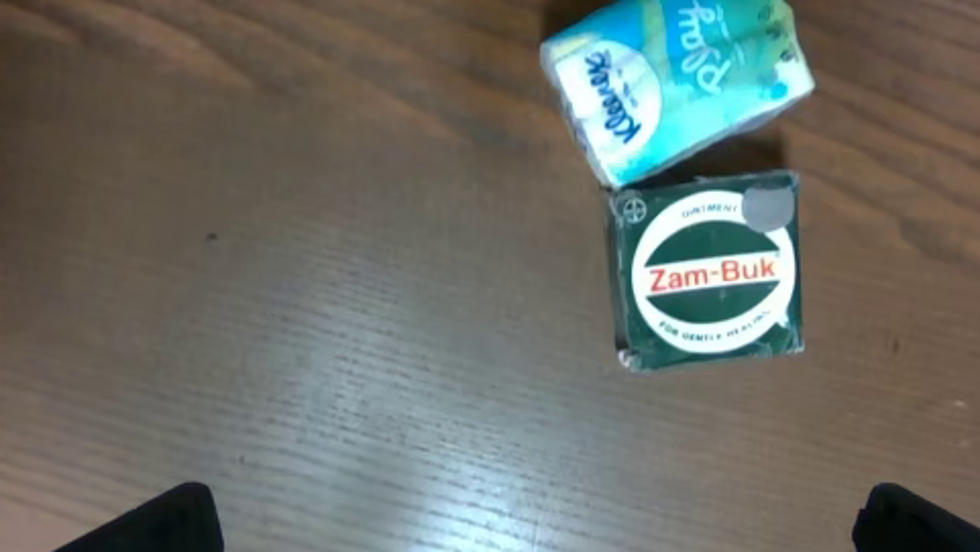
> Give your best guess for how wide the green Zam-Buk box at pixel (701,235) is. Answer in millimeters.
I'd put it at 62mm.
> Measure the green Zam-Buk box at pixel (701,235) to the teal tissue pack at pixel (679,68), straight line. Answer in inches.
Just about 2.1in.
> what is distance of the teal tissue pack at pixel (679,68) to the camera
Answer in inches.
It's 8.0in away.
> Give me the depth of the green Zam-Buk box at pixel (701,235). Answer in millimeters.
Somewhere near 222mm.
